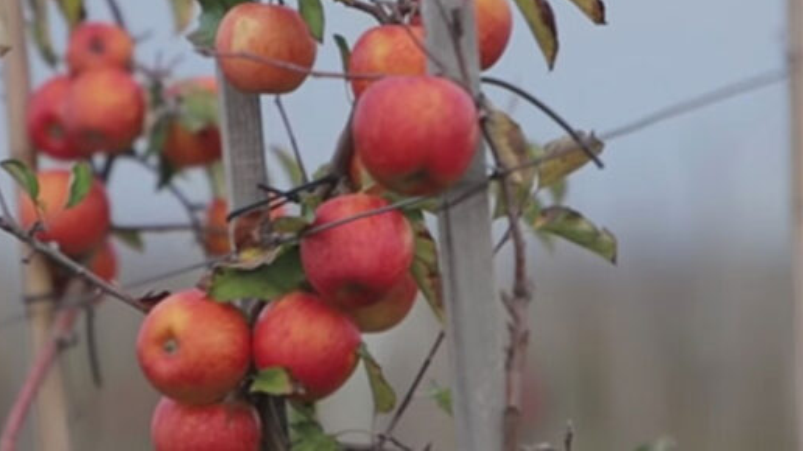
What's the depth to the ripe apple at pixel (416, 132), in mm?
1508 mm
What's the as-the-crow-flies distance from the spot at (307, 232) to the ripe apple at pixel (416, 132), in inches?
7.3 in
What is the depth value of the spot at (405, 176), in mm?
1536 mm
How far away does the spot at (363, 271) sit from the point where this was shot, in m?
1.635 m
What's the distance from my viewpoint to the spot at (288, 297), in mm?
1729 mm
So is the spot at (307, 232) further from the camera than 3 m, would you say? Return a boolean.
false
